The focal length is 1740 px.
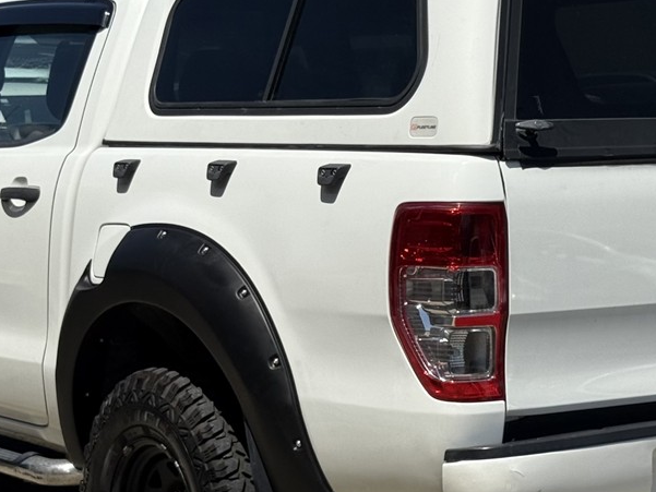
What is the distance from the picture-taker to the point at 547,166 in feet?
13.6

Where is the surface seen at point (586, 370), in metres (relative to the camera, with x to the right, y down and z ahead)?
(0.62, 0.30, 4.19)

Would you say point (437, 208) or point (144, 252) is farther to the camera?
point (144, 252)

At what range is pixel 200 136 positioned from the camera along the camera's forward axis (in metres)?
4.88

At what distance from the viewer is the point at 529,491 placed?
403 centimetres

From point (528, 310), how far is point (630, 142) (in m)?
0.52

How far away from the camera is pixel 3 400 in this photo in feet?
18.4

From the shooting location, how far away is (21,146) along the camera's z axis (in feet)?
18.3

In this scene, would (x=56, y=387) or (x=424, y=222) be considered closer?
(x=424, y=222)

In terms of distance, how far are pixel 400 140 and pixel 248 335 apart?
65 cm

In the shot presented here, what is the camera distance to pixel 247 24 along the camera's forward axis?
4990 millimetres

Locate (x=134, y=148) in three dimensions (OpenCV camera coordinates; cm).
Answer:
(-57, -29, 512)

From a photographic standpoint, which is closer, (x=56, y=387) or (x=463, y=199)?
(x=463, y=199)

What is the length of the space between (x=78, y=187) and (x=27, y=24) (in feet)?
2.90

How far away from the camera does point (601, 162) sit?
166 inches

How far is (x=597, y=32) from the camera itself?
14.5ft

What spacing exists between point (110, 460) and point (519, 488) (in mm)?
1452

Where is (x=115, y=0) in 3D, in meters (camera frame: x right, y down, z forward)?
(-0.68, -0.78, 5.54)

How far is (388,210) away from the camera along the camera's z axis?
13.5ft

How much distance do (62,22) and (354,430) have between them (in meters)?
2.11

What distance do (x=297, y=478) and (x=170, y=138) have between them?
1.15m
